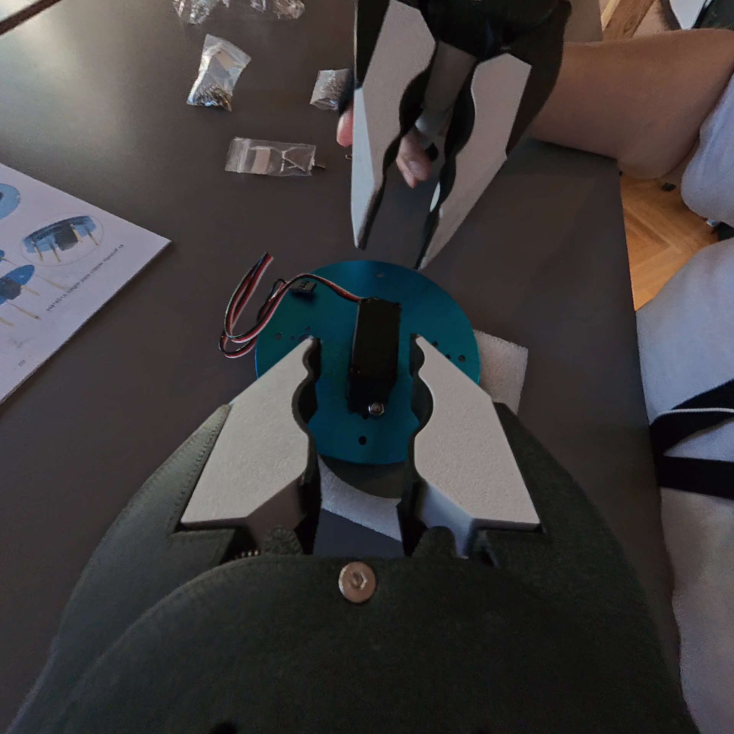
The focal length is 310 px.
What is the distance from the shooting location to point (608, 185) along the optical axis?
10.37 inches

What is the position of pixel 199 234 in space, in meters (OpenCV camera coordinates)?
(-0.113, -0.089, 0.208)

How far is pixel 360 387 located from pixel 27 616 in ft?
0.52

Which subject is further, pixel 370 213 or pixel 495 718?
pixel 370 213

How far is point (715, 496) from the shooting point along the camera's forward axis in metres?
0.14

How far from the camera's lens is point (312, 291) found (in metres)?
0.17

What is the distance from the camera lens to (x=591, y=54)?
23.0cm

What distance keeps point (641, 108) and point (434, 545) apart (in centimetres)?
36.6

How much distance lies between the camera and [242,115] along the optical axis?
26.5cm

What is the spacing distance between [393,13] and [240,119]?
0.19 metres

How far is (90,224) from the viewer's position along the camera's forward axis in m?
0.20

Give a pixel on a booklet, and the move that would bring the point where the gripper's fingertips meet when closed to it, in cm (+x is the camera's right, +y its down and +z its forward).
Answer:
[59,270], offset (-18.7, -4.4, 3.5)

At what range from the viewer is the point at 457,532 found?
6.5 centimetres

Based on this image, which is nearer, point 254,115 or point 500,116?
point 500,116

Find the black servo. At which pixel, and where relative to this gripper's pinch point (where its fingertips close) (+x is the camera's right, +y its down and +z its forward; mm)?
(373, 355), offset (3, 9, -20)

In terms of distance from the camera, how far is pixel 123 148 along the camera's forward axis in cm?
23.7

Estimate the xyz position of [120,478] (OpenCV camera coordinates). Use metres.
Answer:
(-0.115, 0.052, 0.144)

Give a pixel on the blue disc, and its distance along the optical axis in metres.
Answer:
(437,317), 0.179 metres

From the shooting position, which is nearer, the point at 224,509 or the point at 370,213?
the point at 224,509
